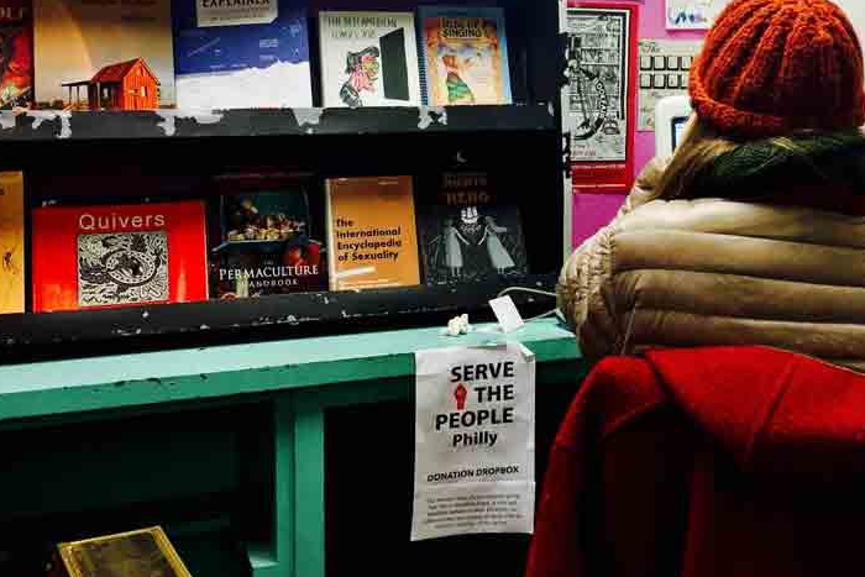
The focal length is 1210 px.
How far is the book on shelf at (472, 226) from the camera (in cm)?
231.2
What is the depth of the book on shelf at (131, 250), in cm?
205.1
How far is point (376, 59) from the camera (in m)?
2.236
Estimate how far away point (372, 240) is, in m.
2.217
